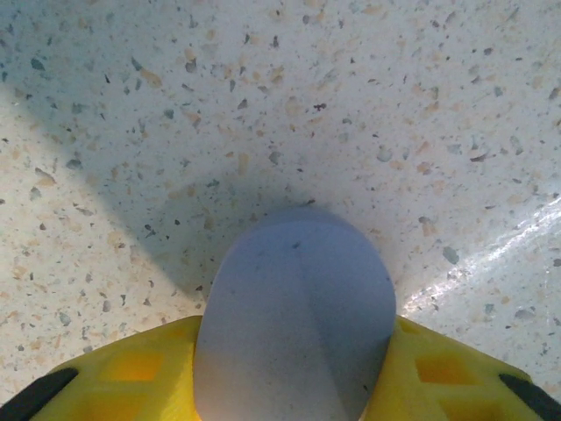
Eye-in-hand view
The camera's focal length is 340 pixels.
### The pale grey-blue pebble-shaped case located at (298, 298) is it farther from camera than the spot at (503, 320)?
no

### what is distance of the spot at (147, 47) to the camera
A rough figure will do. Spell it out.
eight centimetres

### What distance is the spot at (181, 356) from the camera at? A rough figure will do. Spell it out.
seven centimetres

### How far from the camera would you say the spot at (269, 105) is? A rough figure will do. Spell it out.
nine centimetres

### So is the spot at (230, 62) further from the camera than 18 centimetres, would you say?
no

